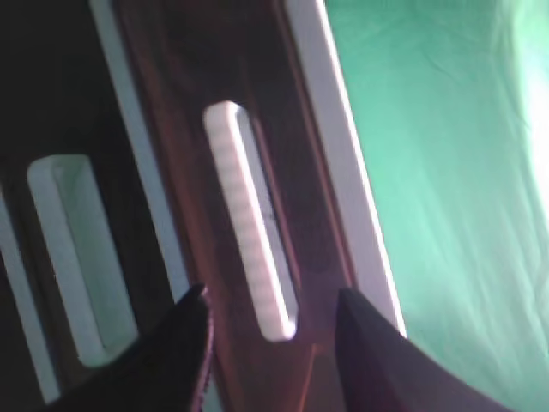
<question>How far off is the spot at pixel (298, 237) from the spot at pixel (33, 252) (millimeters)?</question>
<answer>149</answer>
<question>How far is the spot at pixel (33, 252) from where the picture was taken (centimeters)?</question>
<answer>23.3</answer>
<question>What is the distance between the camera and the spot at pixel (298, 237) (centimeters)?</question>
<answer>19.7</answer>
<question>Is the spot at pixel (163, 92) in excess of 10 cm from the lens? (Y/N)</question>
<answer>Y</answer>
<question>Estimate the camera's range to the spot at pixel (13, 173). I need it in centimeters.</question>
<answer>23.0</answer>
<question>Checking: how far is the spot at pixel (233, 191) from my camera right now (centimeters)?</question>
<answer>18.6</answer>
